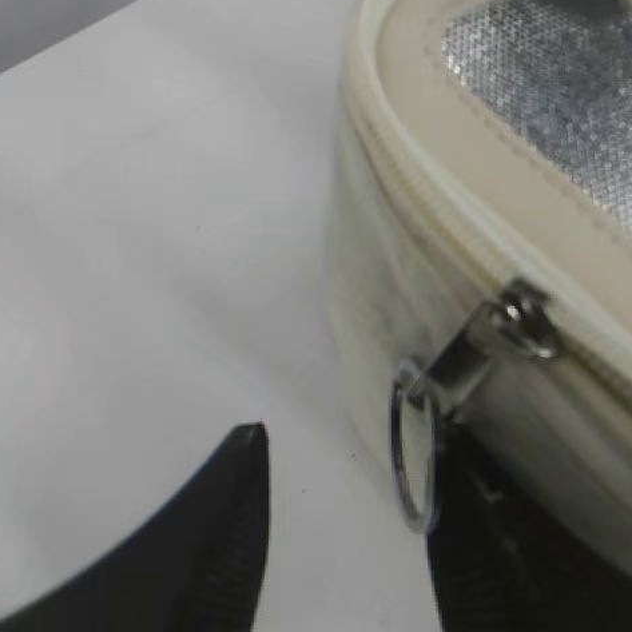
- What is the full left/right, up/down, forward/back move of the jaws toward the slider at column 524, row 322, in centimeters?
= 2.3 right, then 3.7 up, then 2.0 back
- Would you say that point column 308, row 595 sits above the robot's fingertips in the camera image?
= no
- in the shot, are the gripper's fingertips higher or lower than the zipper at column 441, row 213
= lower
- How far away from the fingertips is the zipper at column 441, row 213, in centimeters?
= 5.1
